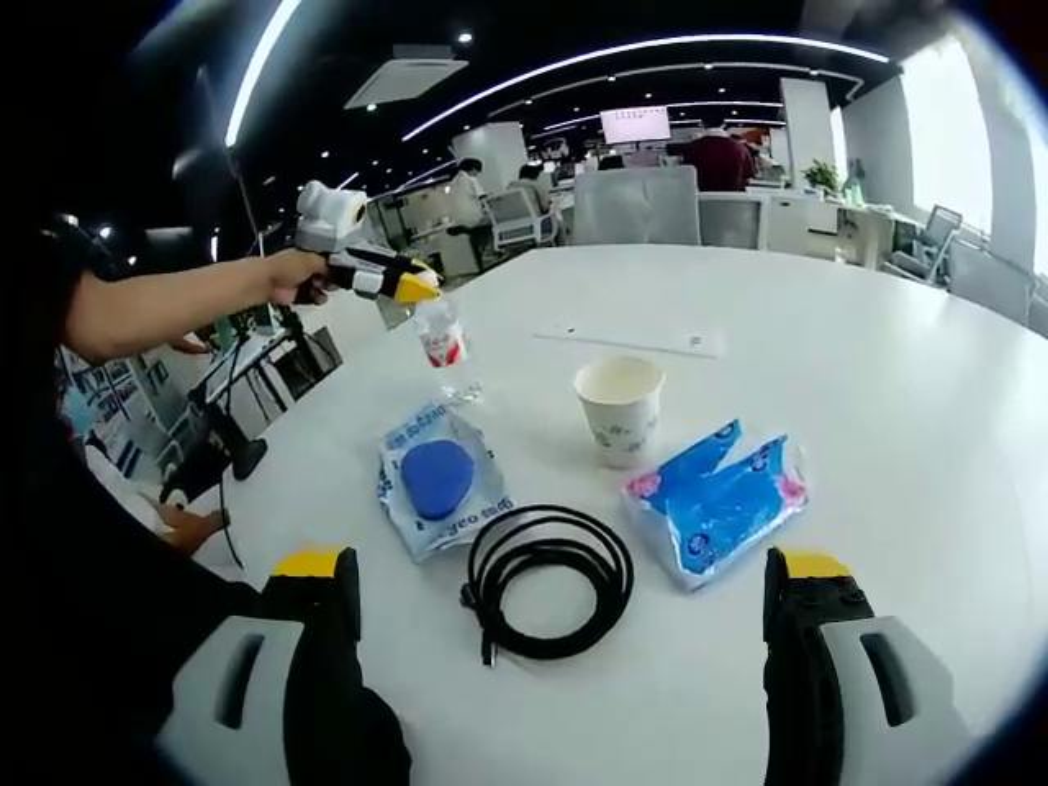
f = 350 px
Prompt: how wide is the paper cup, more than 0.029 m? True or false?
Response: True.

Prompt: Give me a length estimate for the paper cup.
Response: Roughly 0.101 m at its longest.

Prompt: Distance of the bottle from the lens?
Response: Roughly 0.381 m from the viewpoint.

